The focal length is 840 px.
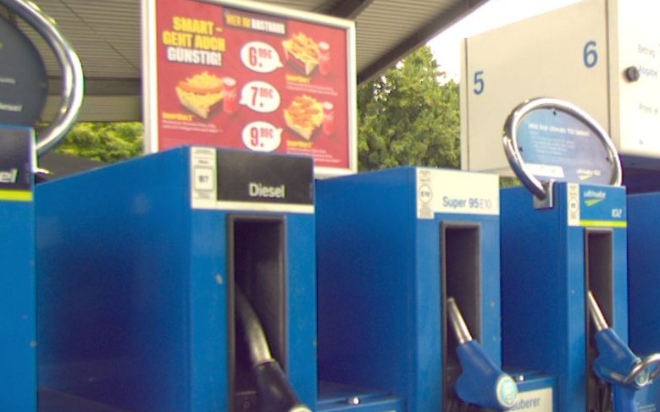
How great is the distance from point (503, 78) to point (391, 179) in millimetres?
581

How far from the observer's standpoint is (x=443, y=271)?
74.2 inches

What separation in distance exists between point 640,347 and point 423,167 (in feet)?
49.8

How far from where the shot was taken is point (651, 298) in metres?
27.6

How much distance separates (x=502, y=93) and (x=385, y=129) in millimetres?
560

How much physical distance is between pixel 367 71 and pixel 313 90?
12 cm

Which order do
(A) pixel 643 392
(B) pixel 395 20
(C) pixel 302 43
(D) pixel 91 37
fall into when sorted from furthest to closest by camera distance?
(A) pixel 643 392
(C) pixel 302 43
(B) pixel 395 20
(D) pixel 91 37

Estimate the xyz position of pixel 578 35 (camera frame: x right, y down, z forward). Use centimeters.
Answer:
(58, -38, 192)

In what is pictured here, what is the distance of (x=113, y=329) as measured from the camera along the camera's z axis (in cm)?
246

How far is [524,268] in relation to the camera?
65.9 inches

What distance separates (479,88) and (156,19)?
0.99 meters

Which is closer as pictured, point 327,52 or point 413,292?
point 327,52

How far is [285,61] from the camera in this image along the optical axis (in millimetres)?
1517

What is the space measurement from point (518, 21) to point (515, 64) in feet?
0.34

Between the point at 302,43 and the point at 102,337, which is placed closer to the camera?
the point at 302,43

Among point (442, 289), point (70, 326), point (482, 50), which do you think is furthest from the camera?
point (70, 326)

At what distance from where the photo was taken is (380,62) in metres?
1.58

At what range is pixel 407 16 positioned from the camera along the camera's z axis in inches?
61.3

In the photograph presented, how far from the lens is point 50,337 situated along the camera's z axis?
236cm

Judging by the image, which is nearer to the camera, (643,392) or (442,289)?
(442,289)

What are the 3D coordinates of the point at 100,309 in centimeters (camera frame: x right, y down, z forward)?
(-63, 28, 242)

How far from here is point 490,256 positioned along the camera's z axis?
1775 mm

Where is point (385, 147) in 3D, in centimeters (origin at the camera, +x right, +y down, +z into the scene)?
(11, -11, 167)
